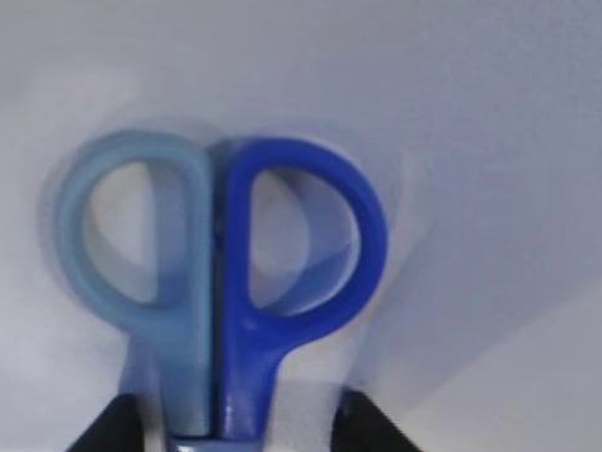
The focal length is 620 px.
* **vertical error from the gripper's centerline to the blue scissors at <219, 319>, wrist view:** 2.4 cm up.
